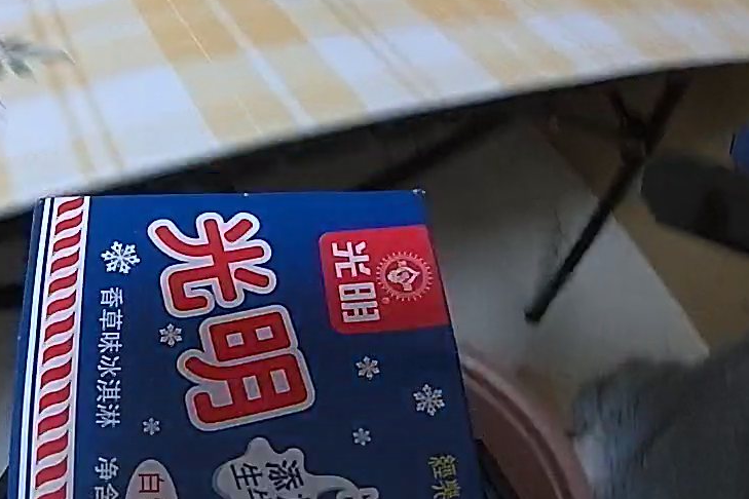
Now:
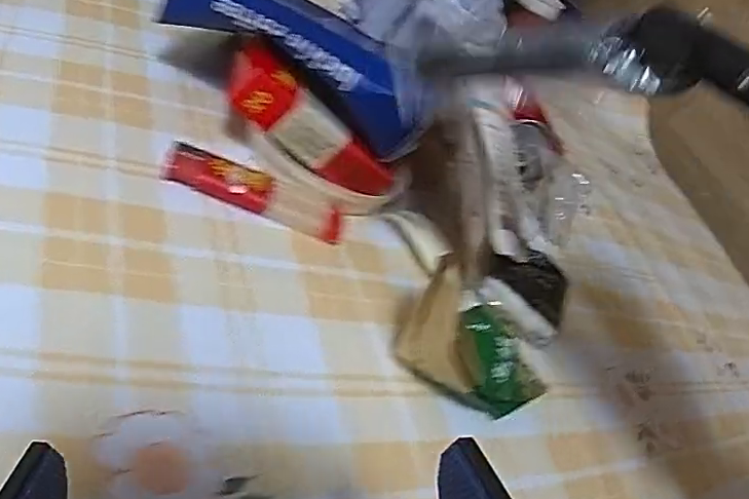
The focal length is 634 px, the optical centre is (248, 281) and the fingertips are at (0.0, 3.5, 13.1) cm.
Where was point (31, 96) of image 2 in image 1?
out of view
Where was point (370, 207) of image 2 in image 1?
out of view
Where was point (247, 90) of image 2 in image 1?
out of view
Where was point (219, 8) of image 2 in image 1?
out of view
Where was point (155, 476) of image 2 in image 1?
out of view
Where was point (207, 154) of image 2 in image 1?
out of view
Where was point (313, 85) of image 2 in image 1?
out of view
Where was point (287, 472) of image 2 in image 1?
[62, 28]
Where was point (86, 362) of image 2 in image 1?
out of view
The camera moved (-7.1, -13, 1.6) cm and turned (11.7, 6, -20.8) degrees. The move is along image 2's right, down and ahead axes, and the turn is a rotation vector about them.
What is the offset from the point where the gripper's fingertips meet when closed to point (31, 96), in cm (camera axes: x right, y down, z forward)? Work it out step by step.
In image 1: out of view, so can't triangulate
Estimated depth ≈ 27.4 cm
Right of the camera ≈ -10.1 cm
Down from the camera ≈ -8.6 cm
From the fingertips = (right, down, depth) - fingertips = (-10.1, -8.6, 27.4) - (0.0, 3.5, 13.1) = (-10.1, -12.1, 14.3) cm
Between the fingers? no
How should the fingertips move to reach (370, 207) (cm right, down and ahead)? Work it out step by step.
In image 1: out of view, so can't triangulate
Estimated depth ≈ 30.7 cm
Right of the camera = (x - centre x) * depth / focal length = (370 - 248) * 30.7 / 634 = 5.9 cm
Down from the camera = (y - centre y) * depth / focal length = (207 - 281) * 30.7 / 634 = -3.6 cm
From the fingertips = (right, down, depth) - fingertips = (5.9, -3.6, 30.7) - (0.0, 3.5, 13.1) = (5.9, -7.1, 17.6) cm
Between the fingers? no
